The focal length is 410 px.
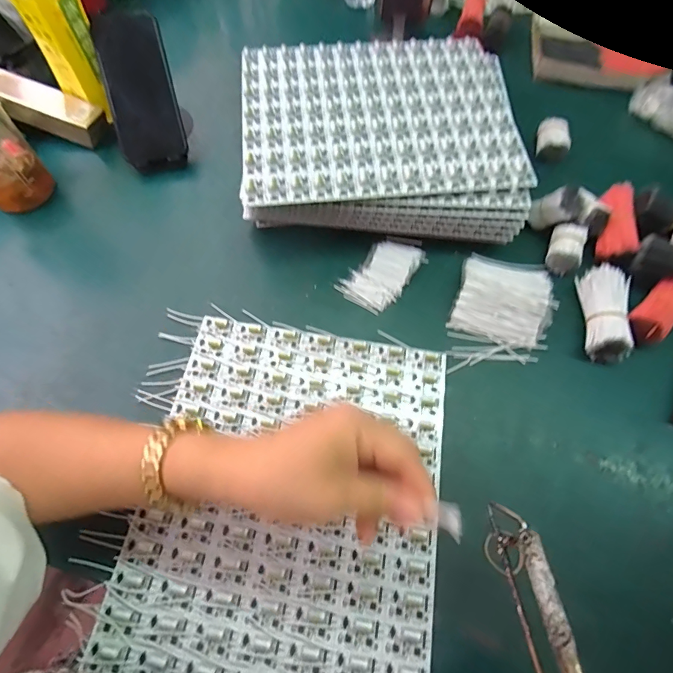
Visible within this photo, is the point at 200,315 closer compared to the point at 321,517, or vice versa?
the point at 321,517

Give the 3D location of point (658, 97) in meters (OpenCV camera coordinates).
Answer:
(0.427, -0.317, 0.546)

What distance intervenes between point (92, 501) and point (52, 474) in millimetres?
34

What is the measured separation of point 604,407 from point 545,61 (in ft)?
1.689

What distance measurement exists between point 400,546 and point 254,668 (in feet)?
0.434

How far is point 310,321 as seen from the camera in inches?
16.65

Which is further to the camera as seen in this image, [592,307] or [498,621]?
[592,307]

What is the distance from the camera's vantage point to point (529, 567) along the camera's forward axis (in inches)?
10.10

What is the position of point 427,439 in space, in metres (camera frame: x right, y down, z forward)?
(0.081, 0.091, 0.364)

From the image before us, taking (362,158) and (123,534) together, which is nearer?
(123,534)

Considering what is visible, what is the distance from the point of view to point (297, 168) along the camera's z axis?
1.358 feet

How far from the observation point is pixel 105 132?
52.4 cm

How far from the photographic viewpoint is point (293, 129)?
437 millimetres

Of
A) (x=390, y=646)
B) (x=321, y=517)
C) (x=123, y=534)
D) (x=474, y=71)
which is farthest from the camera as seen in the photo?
(x=474, y=71)

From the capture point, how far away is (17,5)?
430 millimetres

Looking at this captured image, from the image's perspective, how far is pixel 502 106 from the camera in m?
0.459

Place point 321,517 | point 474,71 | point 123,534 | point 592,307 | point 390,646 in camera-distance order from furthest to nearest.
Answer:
point 474,71 > point 592,307 > point 123,534 > point 390,646 > point 321,517

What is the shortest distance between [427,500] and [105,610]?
0.258 m

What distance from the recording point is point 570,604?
31.1cm

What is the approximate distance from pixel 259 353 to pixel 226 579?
0.191m

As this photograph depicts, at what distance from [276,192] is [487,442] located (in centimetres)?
30.6

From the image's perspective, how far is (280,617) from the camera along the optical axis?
304 mm

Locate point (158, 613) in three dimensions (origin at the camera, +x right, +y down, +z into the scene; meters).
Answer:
(-0.132, 0.206, 0.305)
